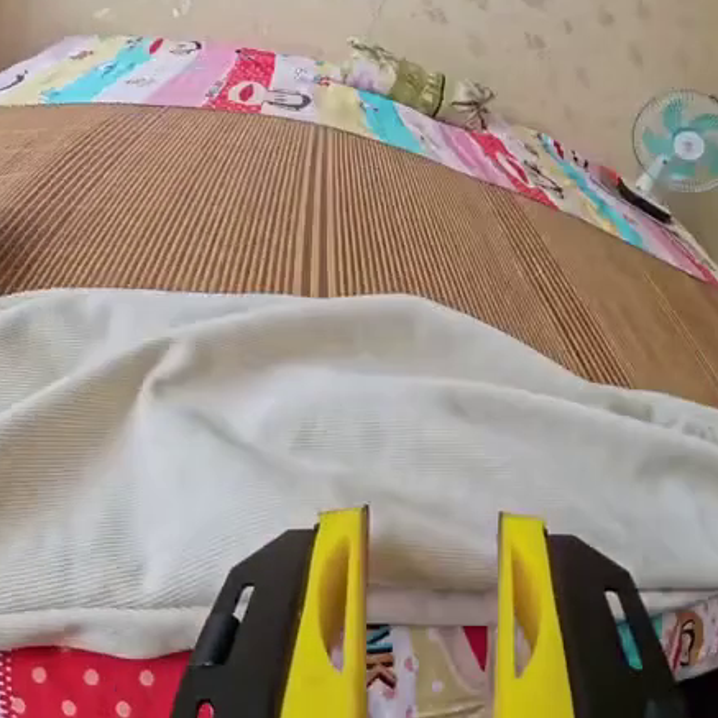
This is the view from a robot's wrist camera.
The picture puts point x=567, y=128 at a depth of 177.1 cm.
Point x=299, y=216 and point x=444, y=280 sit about 21.7 cm from each other.
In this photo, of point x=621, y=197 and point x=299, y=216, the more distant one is point x=621, y=197.
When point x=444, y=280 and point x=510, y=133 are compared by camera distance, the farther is point x=510, y=133.
